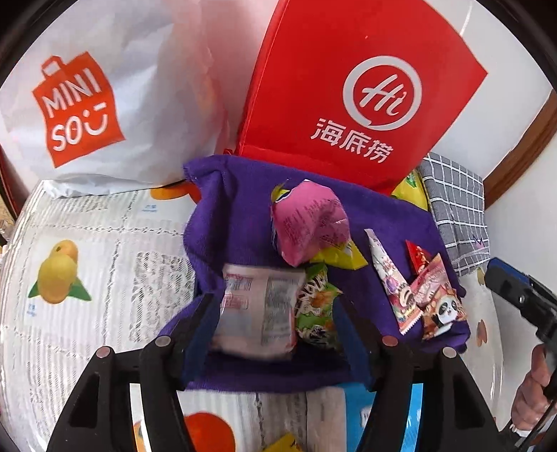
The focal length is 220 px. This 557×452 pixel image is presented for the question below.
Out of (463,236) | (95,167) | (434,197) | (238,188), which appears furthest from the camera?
(463,236)

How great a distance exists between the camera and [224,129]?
0.762 feet

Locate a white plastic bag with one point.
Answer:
(102, 94)

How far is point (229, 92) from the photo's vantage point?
0.243 meters

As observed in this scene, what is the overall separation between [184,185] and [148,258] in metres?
0.092

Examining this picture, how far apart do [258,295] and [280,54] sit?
0.188m

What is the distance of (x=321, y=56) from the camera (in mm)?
136

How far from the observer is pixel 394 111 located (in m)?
0.176

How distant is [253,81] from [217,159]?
0.282 ft

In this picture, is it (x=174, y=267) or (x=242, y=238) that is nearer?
(x=174, y=267)

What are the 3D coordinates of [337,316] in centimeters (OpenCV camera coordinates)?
(3.1, 4.6, 10.3)

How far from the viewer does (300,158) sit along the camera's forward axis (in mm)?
232

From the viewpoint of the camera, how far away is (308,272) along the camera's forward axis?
17.1 centimetres

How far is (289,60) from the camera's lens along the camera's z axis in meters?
0.140

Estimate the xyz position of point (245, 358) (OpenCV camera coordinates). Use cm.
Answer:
(-2.3, 9.2, 13.2)

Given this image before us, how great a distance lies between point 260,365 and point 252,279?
6.4cm

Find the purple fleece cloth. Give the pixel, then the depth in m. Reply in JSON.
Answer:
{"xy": [237, 215], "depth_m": 0.213}

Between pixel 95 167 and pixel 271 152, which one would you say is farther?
pixel 271 152

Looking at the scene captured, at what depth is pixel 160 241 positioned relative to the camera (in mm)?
176
